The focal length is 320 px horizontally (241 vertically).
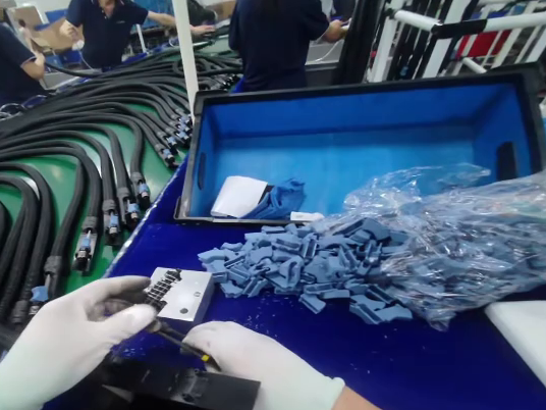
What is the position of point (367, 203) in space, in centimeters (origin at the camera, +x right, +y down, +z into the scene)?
(20.3, 0.5, 81.3)

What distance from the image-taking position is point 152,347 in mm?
362

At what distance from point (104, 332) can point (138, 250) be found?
38.2cm

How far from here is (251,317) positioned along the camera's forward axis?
421 millimetres

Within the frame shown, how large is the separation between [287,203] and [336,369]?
51.8 centimetres

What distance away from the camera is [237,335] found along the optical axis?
27.1 centimetres

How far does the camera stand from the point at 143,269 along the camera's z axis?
53.7cm

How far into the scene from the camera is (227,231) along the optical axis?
2.071ft

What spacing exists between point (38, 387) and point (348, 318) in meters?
0.377

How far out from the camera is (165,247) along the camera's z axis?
58.5 centimetres

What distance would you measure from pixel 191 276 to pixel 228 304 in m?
0.081

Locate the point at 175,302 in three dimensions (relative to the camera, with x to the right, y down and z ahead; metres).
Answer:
(-0.125, 0.165, 0.383)

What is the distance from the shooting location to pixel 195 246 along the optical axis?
590 mm

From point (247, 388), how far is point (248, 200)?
628 mm

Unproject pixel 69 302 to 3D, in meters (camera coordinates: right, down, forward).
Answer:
(-0.167, 0.102, 0.222)

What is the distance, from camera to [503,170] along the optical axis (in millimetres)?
797

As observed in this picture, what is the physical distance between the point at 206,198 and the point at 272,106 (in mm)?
308

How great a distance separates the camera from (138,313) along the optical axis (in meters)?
0.238
